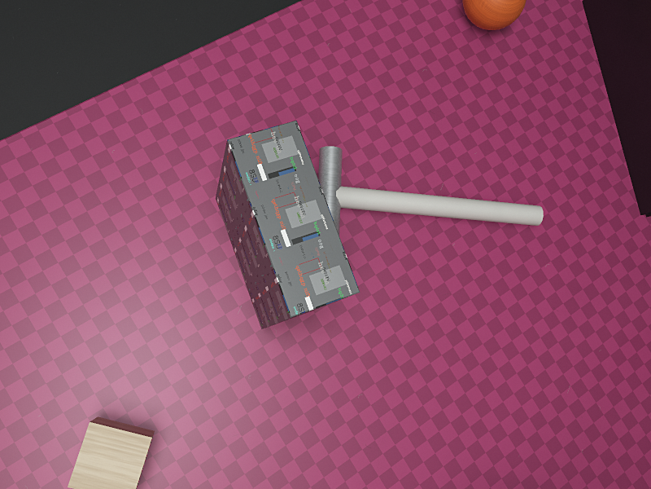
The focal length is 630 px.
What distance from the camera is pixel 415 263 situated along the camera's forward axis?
2.438 feet

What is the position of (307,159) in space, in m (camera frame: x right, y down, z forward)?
(-0.015, -0.071, 0.529)

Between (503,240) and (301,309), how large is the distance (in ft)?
1.189

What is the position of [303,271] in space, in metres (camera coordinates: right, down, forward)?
(-0.018, 0.022, 0.511)

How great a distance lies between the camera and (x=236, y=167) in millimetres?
519

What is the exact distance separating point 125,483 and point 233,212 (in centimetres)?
27.0

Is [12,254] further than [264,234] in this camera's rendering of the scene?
Yes

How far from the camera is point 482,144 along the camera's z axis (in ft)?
2.596

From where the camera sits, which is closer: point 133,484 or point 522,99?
point 133,484

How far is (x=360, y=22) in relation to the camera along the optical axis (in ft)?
2.573

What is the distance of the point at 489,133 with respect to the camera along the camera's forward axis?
0.796 meters

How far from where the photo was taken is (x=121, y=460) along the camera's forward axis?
583 millimetres

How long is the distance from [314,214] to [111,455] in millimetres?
295

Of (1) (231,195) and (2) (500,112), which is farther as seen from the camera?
(2) (500,112)

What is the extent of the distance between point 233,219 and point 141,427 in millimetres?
233

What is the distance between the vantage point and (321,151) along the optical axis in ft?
2.367

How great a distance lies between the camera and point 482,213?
74.8 cm
